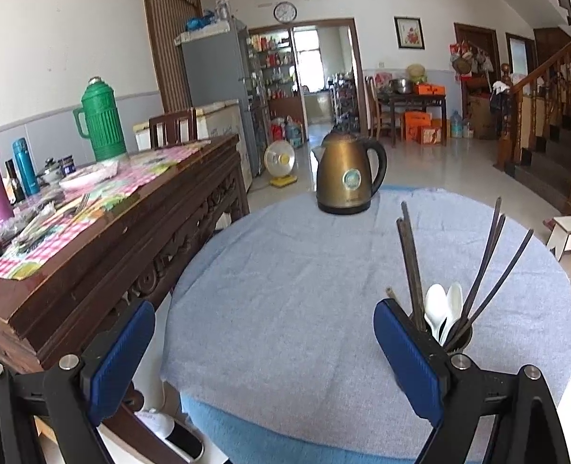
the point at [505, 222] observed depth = 0.62 meters
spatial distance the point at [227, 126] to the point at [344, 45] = 3.22 meters
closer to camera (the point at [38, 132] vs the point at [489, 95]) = the point at [38, 132]
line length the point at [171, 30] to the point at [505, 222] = 3.21 meters
